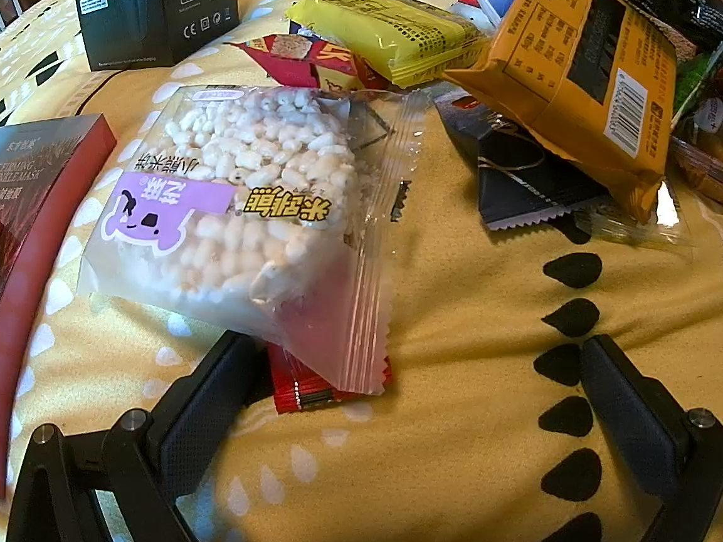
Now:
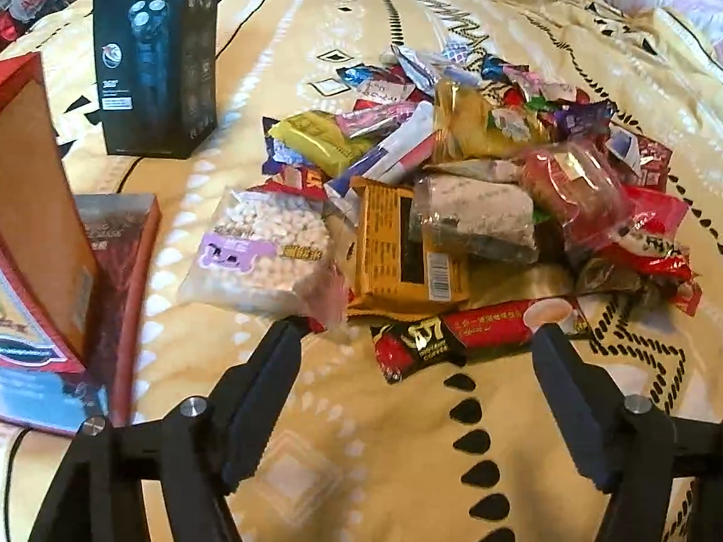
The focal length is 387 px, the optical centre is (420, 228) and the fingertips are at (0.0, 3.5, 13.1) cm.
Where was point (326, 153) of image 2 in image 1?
[375, 33]
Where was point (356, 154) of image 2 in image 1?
[431, 38]
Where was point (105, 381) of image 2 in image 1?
out of view
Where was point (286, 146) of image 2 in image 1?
[315, 32]
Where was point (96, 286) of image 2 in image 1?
out of view
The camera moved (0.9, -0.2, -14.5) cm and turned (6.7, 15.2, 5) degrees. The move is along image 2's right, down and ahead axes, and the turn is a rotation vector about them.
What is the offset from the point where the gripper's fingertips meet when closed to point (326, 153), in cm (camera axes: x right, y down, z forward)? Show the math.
Same point in image 1: (375, 33)
Lens distortion: significant, but it mostly cancels in the depth
Without the rotation = (375, 33) rotated by (-6.7, -15.2, -5) degrees = (254, 84)
Shift in x = 254 - 326 = -72 px
Pixels from centre = 254 - 420 = -166 px
Depth = (focal length · move right - pixels from centre · move ahead) / shift = (387 · 0.9 - (-166) · (-14.5)) / (-72) = (348.3 - 2407) / (-72) = -2058.7 / (-72) = 28.6 cm
Right of the camera ≈ -7.2 cm
Down from the camera ≈ -5.8 cm
Offset = (right, down, depth) - fingertips = (-7.2, -5.8, 28.6) - (0.0, 3.5, 13.1) = (-7.2, -9.3, 15.5) cm
Between the fingers? no
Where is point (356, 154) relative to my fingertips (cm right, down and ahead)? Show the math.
Same point in image 1: (431, 38)
Lens distortion: too large to triangulate
Depth by eye ≈ 29.8 cm
Right of the camera = (x - centre x) · depth / focal length = (356 - 420) · 29.8 / 387 = -4.9 cm
Down from the camera = (y - centre y) · depth / focal length = (154 - 228) · 29.8 / 387 = -5.7 cm
Offset = (right, down, depth) - fingertips = (-4.9, -5.7, 29.8) - (0.0, 3.5, 13.1) = (-4.9, -9.2, 16.7) cm
Between the fingers? no
